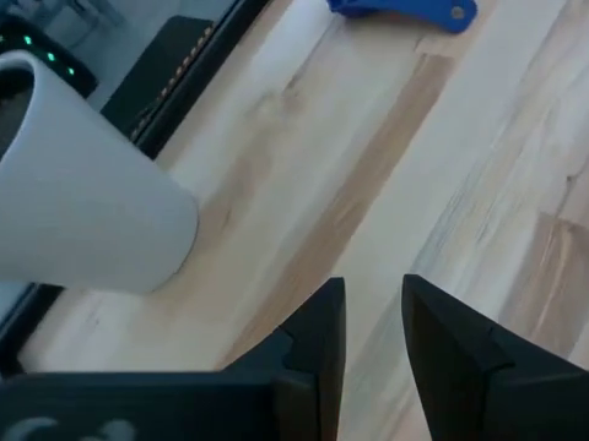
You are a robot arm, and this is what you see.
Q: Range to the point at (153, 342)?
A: 30 centimetres
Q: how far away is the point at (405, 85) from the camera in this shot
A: 28 centimetres
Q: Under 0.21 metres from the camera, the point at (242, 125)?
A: No
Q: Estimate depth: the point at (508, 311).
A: 19 centimetres
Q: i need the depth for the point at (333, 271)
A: 25 centimetres
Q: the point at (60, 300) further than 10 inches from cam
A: Yes
